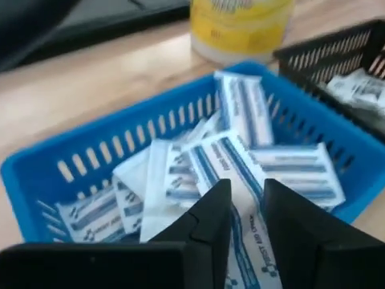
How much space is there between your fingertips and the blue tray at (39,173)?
0.101 metres
